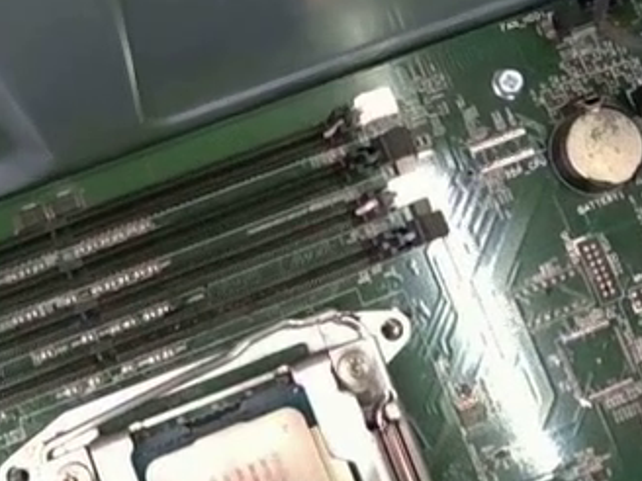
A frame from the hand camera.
**Check whether the camera can see a green board.**
yep

**What's the camera depth reading for the surface at (239,2) (cm)? Roughly is fine.**
13

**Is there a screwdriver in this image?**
nope

**What's the distance from my viewpoint to the surface at (51,137) (cm)? Roughly is fine.**
16

